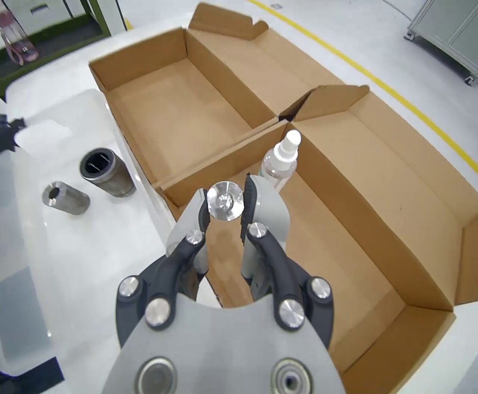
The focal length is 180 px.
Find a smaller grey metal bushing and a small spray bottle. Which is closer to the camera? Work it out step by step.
Smaller grey metal bushing: at (66, 199), depth ≈ 24.4 cm
Small spray bottle: at (281, 160), depth ≈ 18.7 cm
Compare the depths: 18.7 < 24.4
Closer: small spray bottle
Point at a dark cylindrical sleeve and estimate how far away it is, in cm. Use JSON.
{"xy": [105, 174], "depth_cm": 23.0}
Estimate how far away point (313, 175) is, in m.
0.282
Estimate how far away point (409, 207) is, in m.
0.241
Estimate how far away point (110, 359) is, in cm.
21.1
